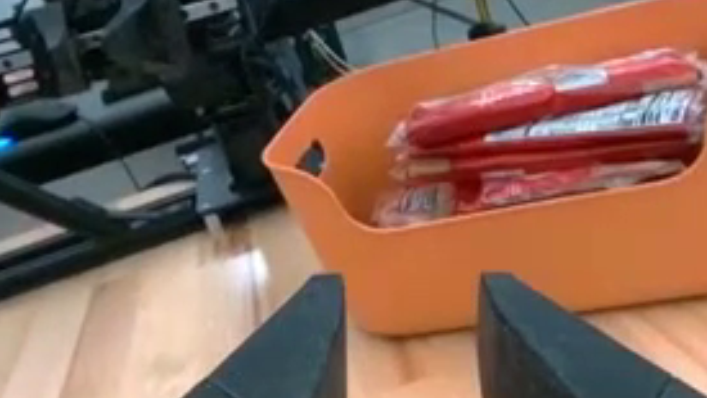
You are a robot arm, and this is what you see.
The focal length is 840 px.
> How far do you reckon the bags seen at column 556, row 116 is from point column 217, row 199 (centimetres)? Number only.
36.3
> How far back from the lens is the bags seen at column 556, row 116 (centimetres)? Number only.
46.9
> Point column 217, row 199 nearer to the lens than point column 597, row 86?
Nope.
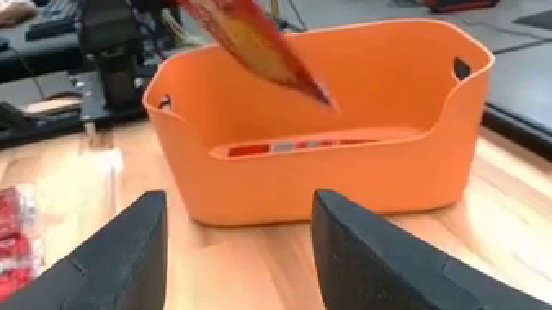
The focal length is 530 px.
> How far do you reckon point column 17, row 199 is from point column 338, row 178 (centimetres)? Number only.
33.4
> How far back from the lens is point column 525, row 173 (centimetres)? Number only.
50.2
> Point column 110, row 72 nearer to the lens than point column 257, row 253?
Nope.
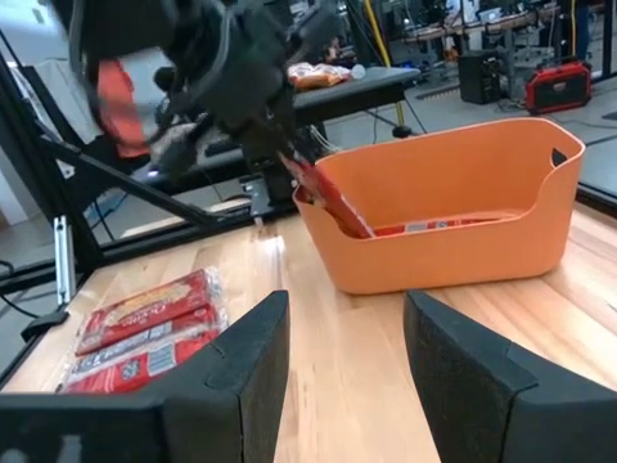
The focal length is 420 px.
> How far do you reckon the red packet seen at column 339, row 205 is from point column 436, row 103 (centimetres)? Number only.
535.1
> How far back from the lens is point column 436, row 103 (centimetres)? Number only.
526.2
> The red packet seen at column 339, row 205 nearer to the lens than point column 121, row 27?
Nope.
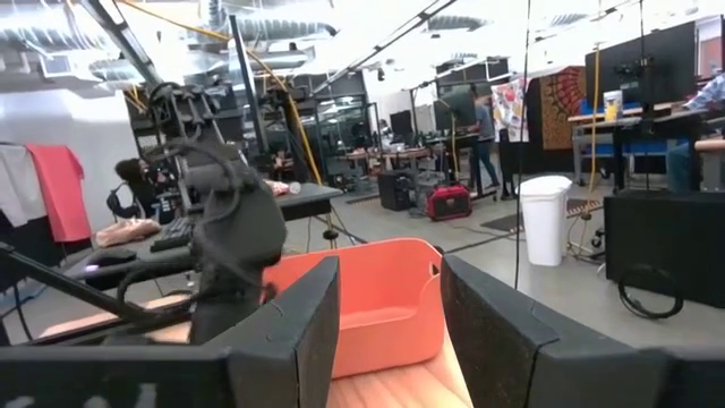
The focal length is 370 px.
> How far do you reckon the basket seen at column 385, row 296 is from point column 248, row 26 (centimetres)? Number only.
478.0
> How far back from the lens is the basket seen at column 385, row 296 (centimetres)? Number only.
60.2
> Point column 476, row 179 nearer to the lens than point column 623, row 288?
Nope.
